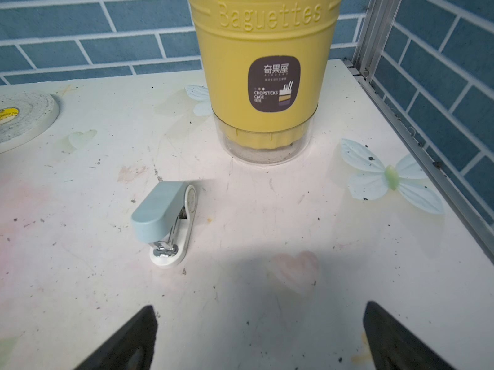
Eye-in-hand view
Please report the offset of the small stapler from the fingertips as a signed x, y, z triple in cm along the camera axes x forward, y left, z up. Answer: 4.6, 6.2, 3.6
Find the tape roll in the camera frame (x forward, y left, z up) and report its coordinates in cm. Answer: 27.0, 32.0, 8.4
